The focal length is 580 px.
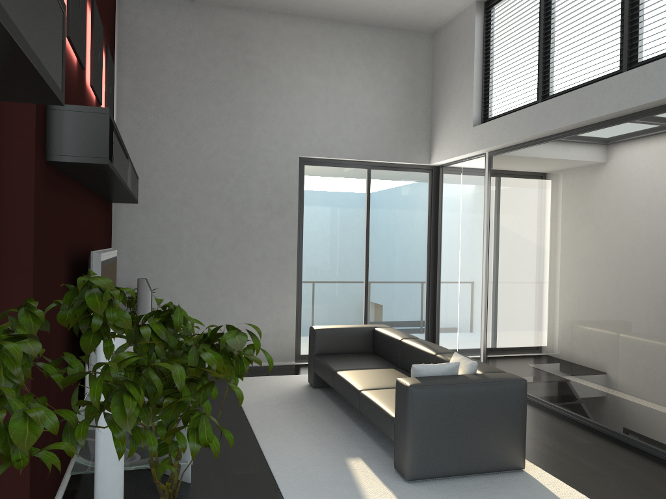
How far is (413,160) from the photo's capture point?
790 cm

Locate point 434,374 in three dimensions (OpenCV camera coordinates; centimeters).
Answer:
(72, 89, 409)

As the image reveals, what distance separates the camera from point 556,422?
523cm

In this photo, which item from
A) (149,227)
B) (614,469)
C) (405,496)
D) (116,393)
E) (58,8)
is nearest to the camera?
(116,393)

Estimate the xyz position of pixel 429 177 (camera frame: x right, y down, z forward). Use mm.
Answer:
(1357, -1019, 8105)

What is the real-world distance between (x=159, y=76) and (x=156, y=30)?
54cm

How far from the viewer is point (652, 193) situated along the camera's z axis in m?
4.51

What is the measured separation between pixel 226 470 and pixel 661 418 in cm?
327

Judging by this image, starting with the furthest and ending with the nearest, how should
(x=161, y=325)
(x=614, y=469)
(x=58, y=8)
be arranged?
(x=614, y=469) → (x=58, y=8) → (x=161, y=325)

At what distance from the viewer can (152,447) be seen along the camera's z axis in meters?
1.18

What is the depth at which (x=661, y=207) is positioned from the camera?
14.5 ft

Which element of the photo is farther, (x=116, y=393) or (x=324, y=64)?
(x=324, y=64)

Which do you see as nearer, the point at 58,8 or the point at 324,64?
the point at 58,8

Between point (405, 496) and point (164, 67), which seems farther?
point (164, 67)

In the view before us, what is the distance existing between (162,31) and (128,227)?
2.40m

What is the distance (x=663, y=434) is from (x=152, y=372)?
4515 mm

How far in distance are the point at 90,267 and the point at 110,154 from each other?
1.15 m

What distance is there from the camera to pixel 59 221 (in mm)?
3422

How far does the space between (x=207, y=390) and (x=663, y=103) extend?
454cm

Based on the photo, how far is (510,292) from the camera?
633cm

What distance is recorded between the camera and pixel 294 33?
292 inches

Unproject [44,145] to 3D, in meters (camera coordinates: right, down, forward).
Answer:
(-1.48, -0.53, 2.96)

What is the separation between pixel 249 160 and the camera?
23.9ft
